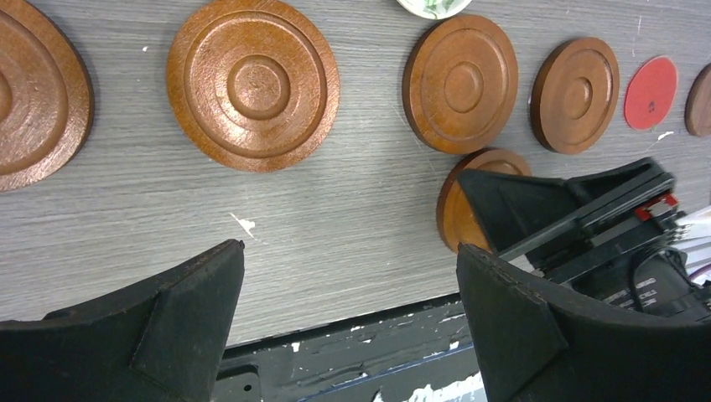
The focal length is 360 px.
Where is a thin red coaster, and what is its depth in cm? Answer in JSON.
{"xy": [651, 92], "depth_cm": 40.3}
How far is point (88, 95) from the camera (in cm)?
19.8
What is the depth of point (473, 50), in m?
0.288
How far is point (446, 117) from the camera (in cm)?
29.6
